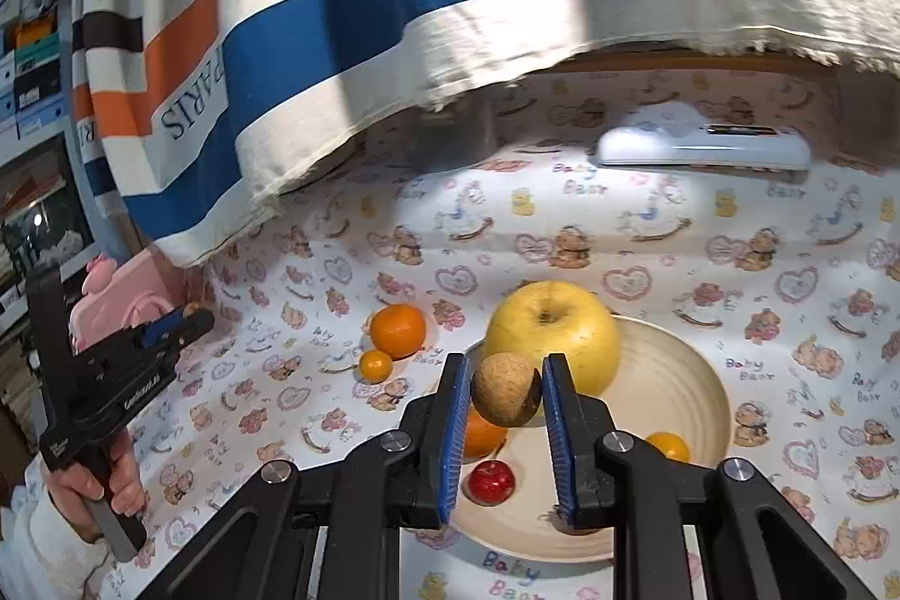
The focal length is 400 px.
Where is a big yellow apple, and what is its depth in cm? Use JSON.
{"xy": [546, 317], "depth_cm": 24.1}
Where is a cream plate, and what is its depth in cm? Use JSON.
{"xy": [666, 387], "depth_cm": 25.0}
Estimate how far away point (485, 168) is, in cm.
28.9
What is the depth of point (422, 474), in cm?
7.3
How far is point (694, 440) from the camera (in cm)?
20.5
